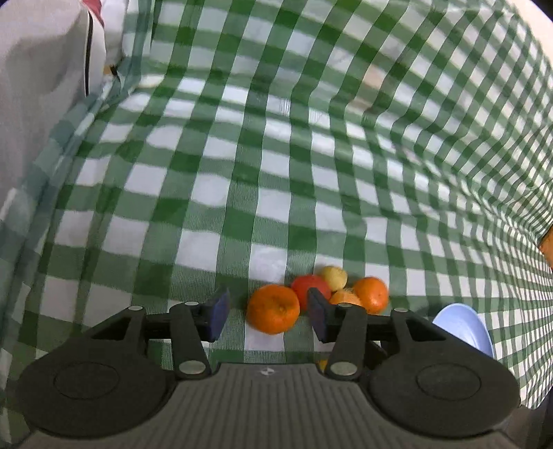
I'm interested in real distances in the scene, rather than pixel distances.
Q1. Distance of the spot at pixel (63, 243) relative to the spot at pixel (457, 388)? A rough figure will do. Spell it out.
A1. Twenty-four centimetres.

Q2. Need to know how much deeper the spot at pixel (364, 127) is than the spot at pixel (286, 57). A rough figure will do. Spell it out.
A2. Eight centimetres.

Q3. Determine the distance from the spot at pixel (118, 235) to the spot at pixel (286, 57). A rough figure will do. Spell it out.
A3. Thirty centimetres.

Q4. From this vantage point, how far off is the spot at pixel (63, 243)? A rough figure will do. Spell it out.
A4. Fifteen centimetres.

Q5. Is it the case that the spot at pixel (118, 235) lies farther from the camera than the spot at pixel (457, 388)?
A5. Yep.

